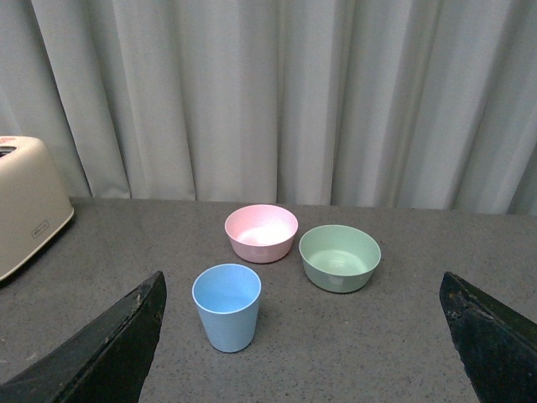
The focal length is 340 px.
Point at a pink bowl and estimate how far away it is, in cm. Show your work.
Pixel: (261, 233)
Edges: (226, 233), (295, 233)
Size in pixels = 295 - 226 = 69 px
Actual size ≈ 11.4 cm
Depth = focal length * actual size / size in pixels = 340 * 11.4 / 69 = 56.2 cm
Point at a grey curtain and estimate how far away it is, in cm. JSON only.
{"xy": [277, 93], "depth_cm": 60.8}
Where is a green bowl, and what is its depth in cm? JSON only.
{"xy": [339, 258], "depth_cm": 54.1}
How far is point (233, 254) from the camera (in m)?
0.556
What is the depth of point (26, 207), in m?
0.522
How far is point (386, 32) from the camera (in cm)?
54.5
